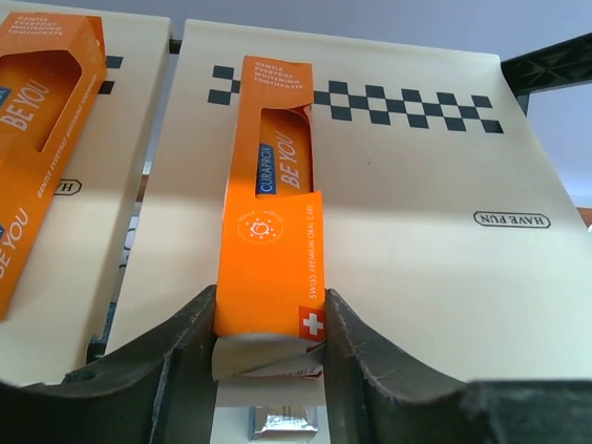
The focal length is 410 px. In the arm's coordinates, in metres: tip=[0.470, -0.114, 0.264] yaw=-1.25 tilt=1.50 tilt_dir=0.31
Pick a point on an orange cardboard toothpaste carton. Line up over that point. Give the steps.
Orange cardboard toothpaste carton: pixel (269, 208)
Spot straight below the gripper: (272, 298)
Error right in the image ≈ -0.003 m
Error up in the image ≈ 0.028 m
Image right, in the arm's axes = (cos(yaw), sin(yaw)) = (cos(-1.25), sin(-1.25)) = (0.315, -0.949)
Image up, in the arm's axes = (-sin(yaw), cos(yaw)) = (0.949, 0.315)
Move = error right * image right + error up * image up = -0.003 * (0.315, -0.949) + 0.028 * (0.949, 0.315) = (0.026, 0.012) m
New position = tip + move = (0.470, -0.114) + (0.026, 0.012) = (0.496, -0.102) m
Length of the move = sqrt(0.026^2 + 0.012^2) = 0.029 m
Lined up before moving (within 0.02 m)? 0.029 >= 0.02, so no
